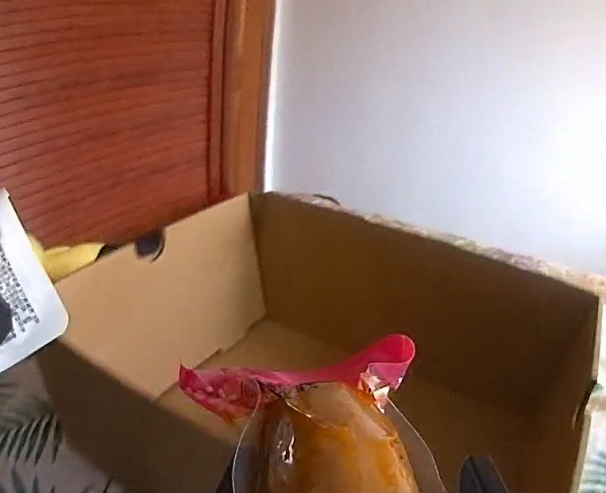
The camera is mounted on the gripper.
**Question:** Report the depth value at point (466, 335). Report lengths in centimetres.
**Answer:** 35.3 centimetres from the camera.

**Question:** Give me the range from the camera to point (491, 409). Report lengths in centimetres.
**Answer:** I'd say 35.3 centimetres.

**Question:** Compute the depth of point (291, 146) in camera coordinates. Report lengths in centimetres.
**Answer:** 238.8 centimetres or so.

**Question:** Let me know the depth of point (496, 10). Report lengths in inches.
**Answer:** The camera is 65.1 inches from point (496, 10).

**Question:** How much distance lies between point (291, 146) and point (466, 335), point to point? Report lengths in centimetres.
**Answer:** Straight line: 211.9 centimetres.

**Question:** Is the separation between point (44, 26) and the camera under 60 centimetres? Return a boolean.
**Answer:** false

